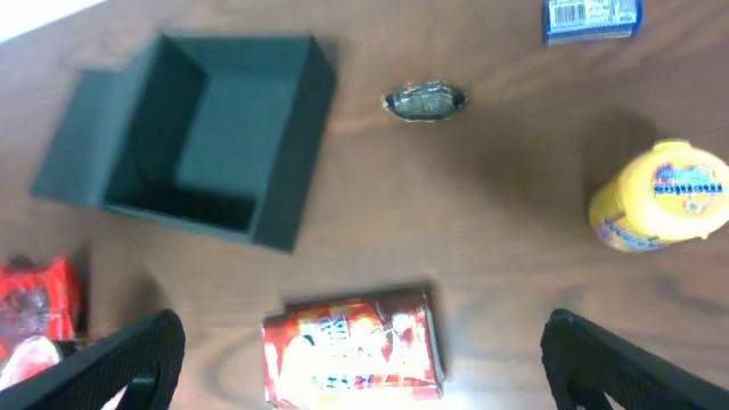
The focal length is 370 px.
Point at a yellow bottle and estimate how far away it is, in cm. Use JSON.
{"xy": [661, 196], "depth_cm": 21.6}
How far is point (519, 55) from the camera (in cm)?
36.1
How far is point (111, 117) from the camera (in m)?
0.50
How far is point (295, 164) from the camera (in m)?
0.35
